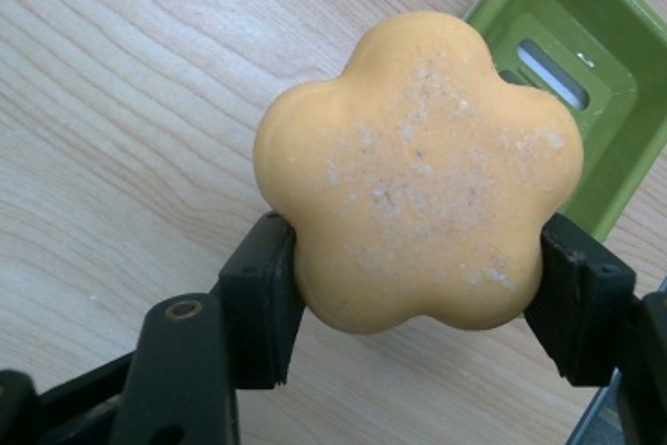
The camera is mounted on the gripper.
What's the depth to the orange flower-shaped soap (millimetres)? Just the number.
70

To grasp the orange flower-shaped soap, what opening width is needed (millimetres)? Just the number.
59

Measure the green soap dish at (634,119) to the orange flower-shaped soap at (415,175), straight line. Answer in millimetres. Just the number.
146

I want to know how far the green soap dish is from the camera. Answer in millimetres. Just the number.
170

